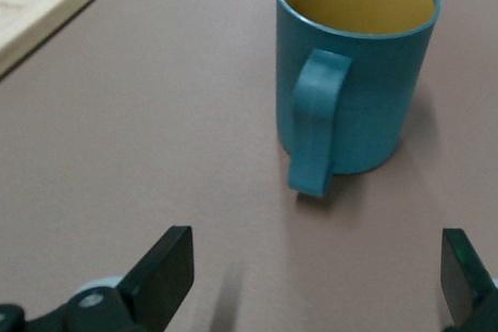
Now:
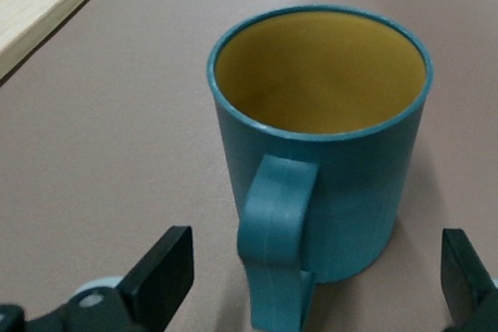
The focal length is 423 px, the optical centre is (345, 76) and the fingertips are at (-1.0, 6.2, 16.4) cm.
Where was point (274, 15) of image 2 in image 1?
out of view
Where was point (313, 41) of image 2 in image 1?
out of view
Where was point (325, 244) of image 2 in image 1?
[346, 133]
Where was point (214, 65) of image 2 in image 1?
out of view
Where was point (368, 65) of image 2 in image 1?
[390, 8]
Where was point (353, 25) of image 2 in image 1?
out of view
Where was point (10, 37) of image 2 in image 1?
out of view
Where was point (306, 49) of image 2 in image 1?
out of view
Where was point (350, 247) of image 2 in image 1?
[364, 143]
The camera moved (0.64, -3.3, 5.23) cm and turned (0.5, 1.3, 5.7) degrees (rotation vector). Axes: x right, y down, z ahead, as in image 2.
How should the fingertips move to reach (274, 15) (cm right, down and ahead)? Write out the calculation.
Match in image 1: out of view, so can't triangulate
Estimated depth ~ 17.5 cm
Right of the camera = (x - centre x) * depth / focal length = (274 - 345) * 17.5 / 423 = -2.9 cm
Down from the camera = (y - centre y) * depth / focal length = (15 - 76) * 17.5 / 423 = -2.5 cm
Offset = (right, down, depth) - fingertips = (-2.9, -2.5, 17.5) - (-1.0, 6.2, 16.4) = (-1.9, -8.7, 1.1) cm
Between the fingers? no
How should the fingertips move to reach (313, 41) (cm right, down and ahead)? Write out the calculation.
Match in image 1: out of view, so can't triangulate
Estimated depth ~ 18.8 cm
Right of the camera = (x - centre x) * depth / focal length = (313 - 345) * 18.8 / 423 = -1.4 cm
Down from the camera = (y - centre y) * depth / focal length = (41 - 76) * 18.8 / 423 = -1.6 cm
Offset = (right, down, depth) - fingertips = (-1.4, -1.6, 18.8) - (-1.0, 6.2, 16.4) = (-0.4, -7.8, 2.4) cm
Between the fingers? no
